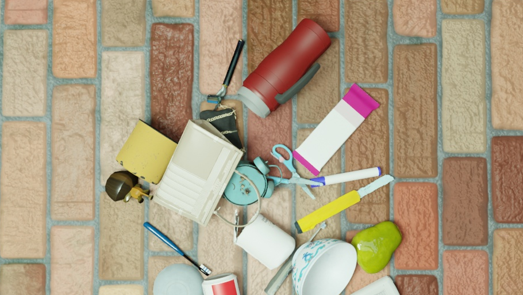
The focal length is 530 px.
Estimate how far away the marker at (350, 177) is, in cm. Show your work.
Opposite edges: (311, 180), (380, 168)
True size across the line of sight ≈ 14.2 cm
Apparent size = √((380 - 311)² + (180 - 168)²) = 70 px
Depth = focal length · true size / apparent size = 530 · 14.2 / 70 = 107.5 cm
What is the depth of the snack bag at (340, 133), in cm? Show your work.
Opposite edges: (368, 94), (304, 166)
True size across the line of sight ≈ 19.7 cm
Apparent size = √((368 - 304)² + (166 - 94)²) = 96 px
Depth = focal length · true size / apparent size = 530 · 19.7 / 96 = 108.8 cm
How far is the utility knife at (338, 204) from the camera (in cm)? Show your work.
Opposite edges: (296, 229), (391, 175)
True size across the line of sight ≈ 22.0 cm
Apparent size = √((391 - 296)² + (229 - 175)²) = 109 px
Depth = focal length · true size / apparent size = 530 · 22.0 / 109 = 107.0 cm
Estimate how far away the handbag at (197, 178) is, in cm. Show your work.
Opposite edges: (219, 131), (177, 213)
True size across the line of sight ≈ 17.3 cm
Apparent size = √((219 - 177)² + (213 - 131)²) = 92 px
Depth = focal length · true size / apparent size = 530 · 17.3 / 92 = 99.7 cm
